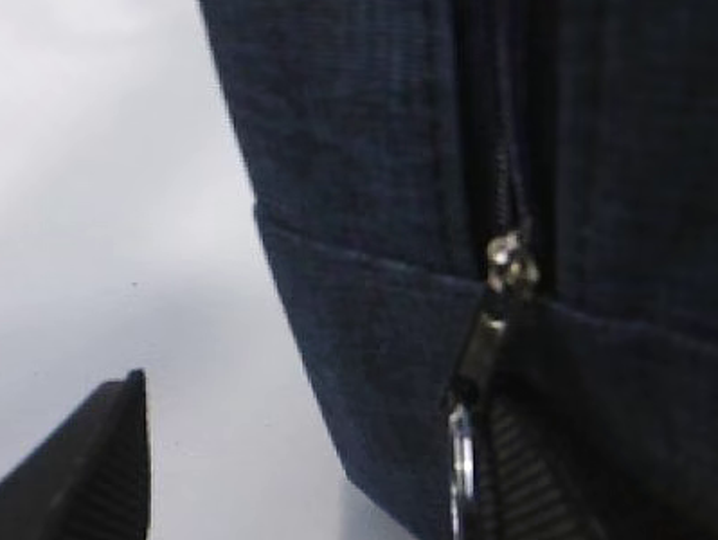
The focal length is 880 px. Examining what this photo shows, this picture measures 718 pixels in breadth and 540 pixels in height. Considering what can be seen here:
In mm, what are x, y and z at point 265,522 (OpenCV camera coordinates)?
(-21, 56, 198)

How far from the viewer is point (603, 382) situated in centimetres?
10.9

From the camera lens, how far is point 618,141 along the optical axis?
86mm

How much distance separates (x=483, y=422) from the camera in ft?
0.37

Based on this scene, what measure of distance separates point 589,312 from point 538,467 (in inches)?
0.81

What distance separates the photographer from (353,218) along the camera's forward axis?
121 mm

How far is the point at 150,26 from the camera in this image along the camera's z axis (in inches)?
15.78

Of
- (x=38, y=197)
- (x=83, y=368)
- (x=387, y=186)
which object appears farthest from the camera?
(x=38, y=197)

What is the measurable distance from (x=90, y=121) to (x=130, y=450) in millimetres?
263

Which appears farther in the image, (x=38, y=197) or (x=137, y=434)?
(x=38, y=197)

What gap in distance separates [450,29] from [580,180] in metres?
0.02

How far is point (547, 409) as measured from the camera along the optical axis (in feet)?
0.35

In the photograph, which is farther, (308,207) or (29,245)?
(29,245)

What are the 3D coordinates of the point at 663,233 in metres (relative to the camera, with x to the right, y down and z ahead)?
(0.030, -0.004, 0.091)

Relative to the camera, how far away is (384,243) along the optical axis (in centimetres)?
12.0

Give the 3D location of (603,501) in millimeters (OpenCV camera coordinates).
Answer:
(23, 22, 87)

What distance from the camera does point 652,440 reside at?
0.360 ft

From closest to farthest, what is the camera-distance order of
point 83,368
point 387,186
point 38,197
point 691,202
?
point 691,202
point 387,186
point 83,368
point 38,197

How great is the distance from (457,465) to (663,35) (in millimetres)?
62

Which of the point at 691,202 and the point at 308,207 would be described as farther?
the point at 308,207

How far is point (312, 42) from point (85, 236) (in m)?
0.20

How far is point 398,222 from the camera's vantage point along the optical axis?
0.380 ft

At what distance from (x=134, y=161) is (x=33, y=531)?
25.3 cm
